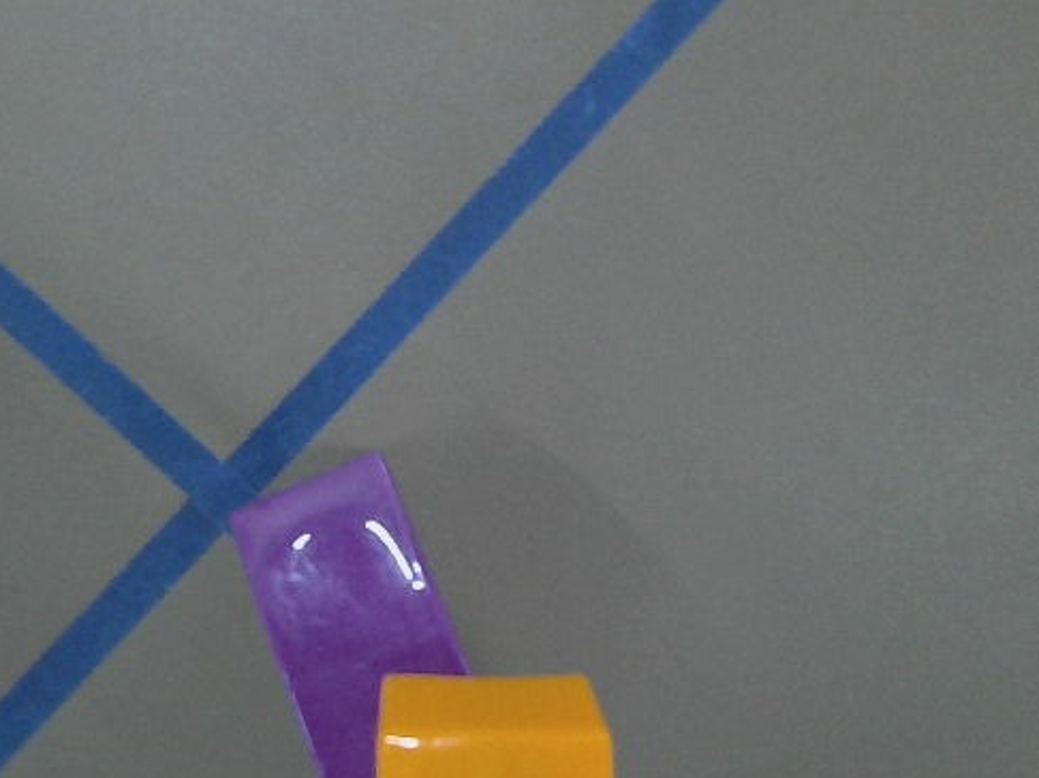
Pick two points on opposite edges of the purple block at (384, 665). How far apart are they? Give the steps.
Real size ≈ 3.0 cm
Edges: (293, 700), (457, 638)
Apparent size = √((457 - 293)² + (700 - 638)²) = 175 px
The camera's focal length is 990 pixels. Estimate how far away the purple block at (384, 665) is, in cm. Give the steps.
Distance = focal length × real size / apparent size = 990 × 3.0 / 175 = 17.0 cm
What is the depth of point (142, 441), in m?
0.20
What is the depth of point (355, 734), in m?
0.17
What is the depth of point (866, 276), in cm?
20.2
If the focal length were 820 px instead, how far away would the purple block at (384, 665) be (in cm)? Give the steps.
Distance = focal length × real size / apparent size = 820 × 3.0 / 175 = 14.1 cm
